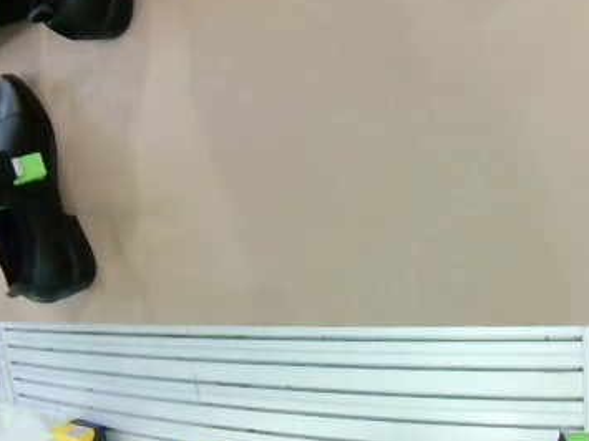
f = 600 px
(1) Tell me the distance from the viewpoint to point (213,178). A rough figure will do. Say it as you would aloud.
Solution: Five hundred twenty-four millimetres
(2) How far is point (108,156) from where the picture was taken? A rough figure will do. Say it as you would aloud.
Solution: Five hundred ninety-two millimetres
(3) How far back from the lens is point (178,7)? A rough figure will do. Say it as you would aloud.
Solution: Five hundred twenty-eight millimetres
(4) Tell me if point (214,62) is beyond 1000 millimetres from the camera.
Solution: No
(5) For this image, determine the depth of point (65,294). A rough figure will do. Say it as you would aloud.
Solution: Five hundred ninety-one millimetres
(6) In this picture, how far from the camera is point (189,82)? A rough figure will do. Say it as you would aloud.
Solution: Five hundred twenty-eight millimetres
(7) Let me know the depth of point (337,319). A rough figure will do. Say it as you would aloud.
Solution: Four hundred seventy-four millimetres
